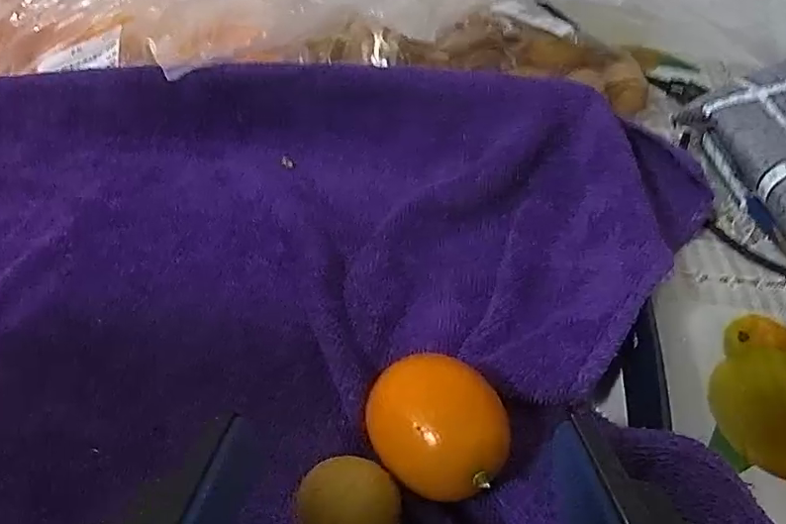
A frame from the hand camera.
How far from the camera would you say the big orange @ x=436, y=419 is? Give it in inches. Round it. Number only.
5
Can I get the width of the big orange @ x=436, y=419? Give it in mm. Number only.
35
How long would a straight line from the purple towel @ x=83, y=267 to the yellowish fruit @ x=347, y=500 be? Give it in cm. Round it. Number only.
14
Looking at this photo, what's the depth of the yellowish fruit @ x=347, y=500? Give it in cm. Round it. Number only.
12
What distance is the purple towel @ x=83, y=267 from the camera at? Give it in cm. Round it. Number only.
20
